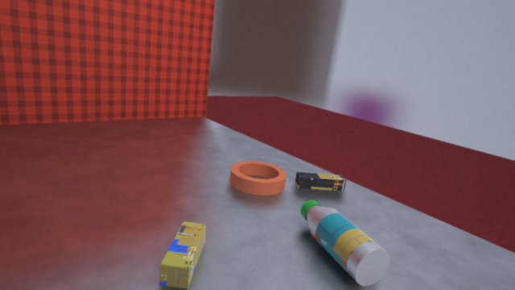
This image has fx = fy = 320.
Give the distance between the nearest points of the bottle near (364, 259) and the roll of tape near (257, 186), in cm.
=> about 9.8 centimeters
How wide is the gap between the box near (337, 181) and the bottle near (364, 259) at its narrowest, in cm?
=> about 12.2 centimeters
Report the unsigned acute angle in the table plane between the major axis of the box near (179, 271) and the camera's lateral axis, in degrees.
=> about 87 deg
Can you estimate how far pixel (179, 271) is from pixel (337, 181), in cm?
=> about 37.3 centimeters
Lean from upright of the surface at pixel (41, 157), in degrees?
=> about 90 deg
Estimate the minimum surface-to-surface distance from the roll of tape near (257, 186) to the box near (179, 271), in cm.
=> about 16.5 centimeters
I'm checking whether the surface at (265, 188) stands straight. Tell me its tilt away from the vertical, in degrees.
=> about 0 deg
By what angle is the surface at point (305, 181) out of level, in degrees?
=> about 88 deg
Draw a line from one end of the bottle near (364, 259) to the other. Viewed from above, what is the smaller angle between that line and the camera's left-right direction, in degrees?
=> about 68 deg
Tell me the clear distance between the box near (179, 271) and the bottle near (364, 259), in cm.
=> about 13.7 centimeters
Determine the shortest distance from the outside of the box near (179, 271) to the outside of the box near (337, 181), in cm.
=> about 24.7 centimeters
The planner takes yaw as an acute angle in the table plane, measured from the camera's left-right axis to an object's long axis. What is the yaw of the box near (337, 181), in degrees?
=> about 7 deg
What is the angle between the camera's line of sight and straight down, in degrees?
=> about 74 deg
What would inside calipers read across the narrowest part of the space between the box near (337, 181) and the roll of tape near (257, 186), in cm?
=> about 2.3 centimeters
